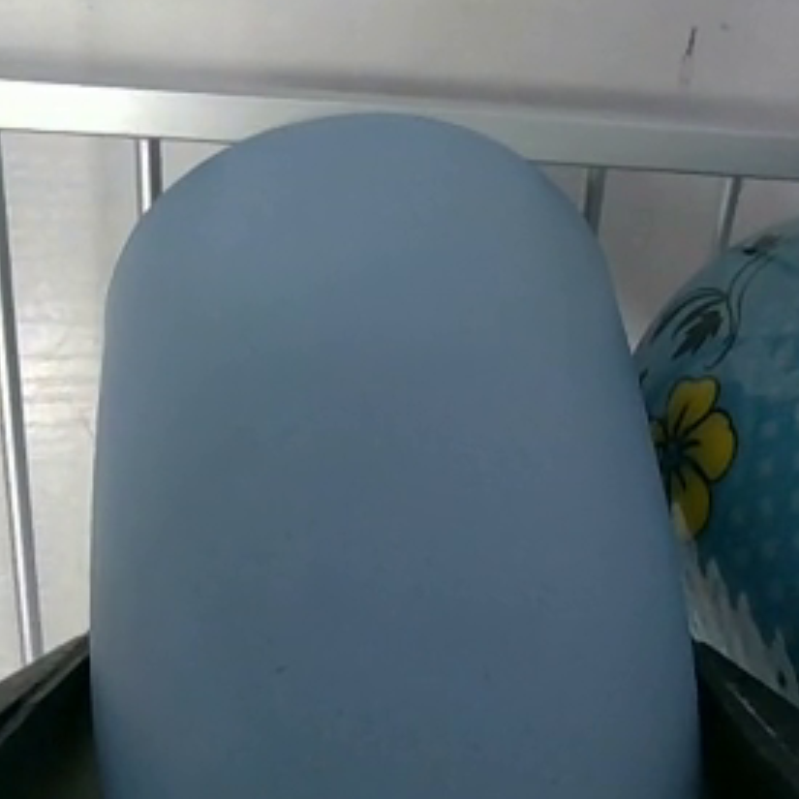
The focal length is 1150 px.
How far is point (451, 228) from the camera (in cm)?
12.8
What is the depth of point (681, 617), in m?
0.12
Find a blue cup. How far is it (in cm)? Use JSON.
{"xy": [390, 646], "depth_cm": 10.4}
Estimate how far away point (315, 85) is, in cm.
21.5
